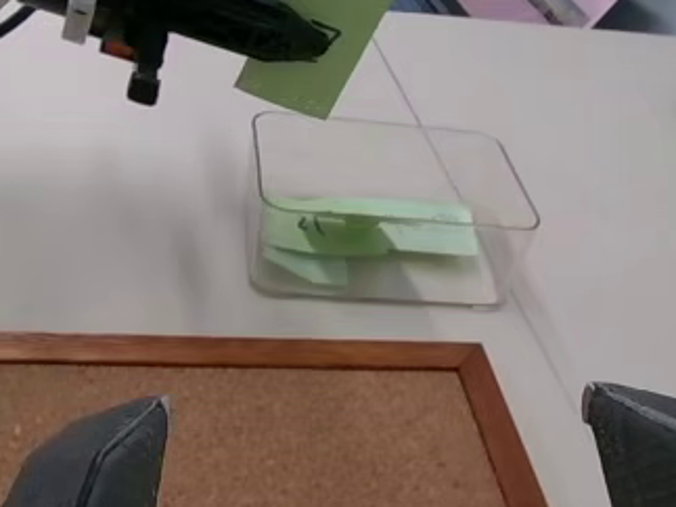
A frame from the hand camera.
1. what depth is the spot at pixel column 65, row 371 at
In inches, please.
Roughly 13.7 in from the viewpoint.
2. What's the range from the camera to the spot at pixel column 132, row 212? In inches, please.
The camera is 18.1 in from the spot at pixel column 132, row 212.
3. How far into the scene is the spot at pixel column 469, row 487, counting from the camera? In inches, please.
I'd estimate 13.4 in.
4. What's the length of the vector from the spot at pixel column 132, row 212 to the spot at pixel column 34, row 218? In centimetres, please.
About 5.3 cm, straight-line.
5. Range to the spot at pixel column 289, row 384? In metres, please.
I'd estimate 0.367 m.
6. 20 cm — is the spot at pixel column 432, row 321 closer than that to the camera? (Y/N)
N
